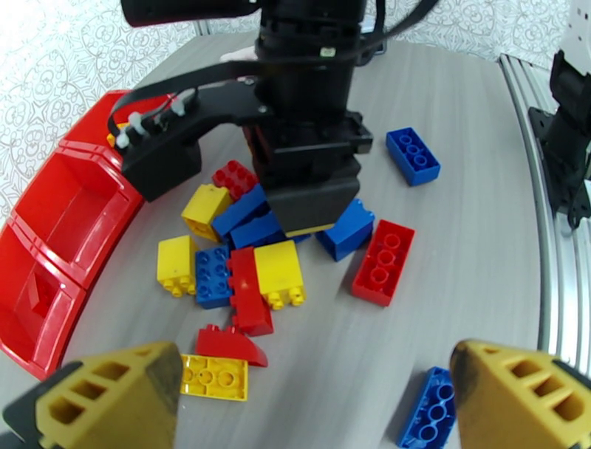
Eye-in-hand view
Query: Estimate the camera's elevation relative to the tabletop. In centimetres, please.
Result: 23.6 centimeters
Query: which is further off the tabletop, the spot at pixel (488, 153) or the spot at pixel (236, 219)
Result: the spot at pixel (236, 219)
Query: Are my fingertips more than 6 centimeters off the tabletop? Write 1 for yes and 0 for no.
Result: 1
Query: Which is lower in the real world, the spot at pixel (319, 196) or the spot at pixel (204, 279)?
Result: the spot at pixel (204, 279)
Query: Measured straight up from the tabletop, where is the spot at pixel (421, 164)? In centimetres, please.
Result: 2.0 centimeters
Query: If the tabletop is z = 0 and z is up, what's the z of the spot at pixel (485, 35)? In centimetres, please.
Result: 3.0 centimeters
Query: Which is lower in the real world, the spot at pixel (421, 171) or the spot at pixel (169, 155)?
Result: the spot at pixel (421, 171)
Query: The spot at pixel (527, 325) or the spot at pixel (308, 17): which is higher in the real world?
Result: the spot at pixel (308, 17)
